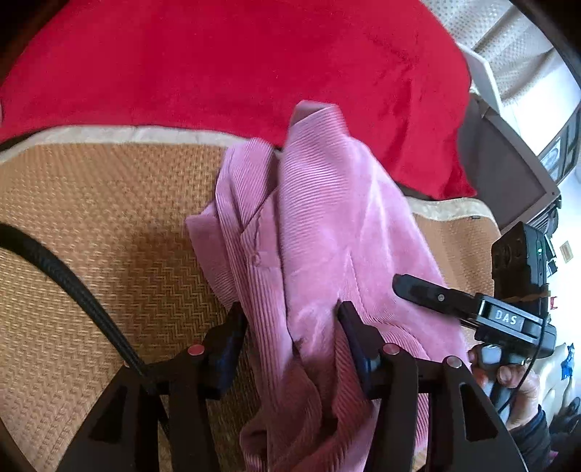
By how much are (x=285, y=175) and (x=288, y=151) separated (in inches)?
0.67

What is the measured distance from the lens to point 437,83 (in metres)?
0.310

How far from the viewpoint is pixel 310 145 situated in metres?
0.122

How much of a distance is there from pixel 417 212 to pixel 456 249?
5.69 inches

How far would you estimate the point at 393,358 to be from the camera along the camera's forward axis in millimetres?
70

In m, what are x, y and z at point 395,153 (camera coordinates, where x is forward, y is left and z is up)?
(0.386, -0.216, 0.189)

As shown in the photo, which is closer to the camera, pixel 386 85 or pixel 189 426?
pixel 189 426

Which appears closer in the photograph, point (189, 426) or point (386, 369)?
point (189, 426)

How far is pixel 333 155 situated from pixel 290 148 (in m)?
0.026

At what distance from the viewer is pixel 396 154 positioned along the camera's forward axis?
387mm

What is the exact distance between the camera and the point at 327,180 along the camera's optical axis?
0.123 metres

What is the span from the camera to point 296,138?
122 mm

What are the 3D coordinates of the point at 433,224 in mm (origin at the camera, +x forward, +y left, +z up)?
(493, -375, 59)

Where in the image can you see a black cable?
(73, 283)

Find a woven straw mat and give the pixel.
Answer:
(91, 236)

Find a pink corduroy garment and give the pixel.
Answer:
(320, 225)

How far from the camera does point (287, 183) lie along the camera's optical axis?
0.382 ft

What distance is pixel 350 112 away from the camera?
311 mm

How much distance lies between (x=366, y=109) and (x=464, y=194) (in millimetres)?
419

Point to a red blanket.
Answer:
[236, 62]

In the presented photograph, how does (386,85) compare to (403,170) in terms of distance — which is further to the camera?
(403,170)
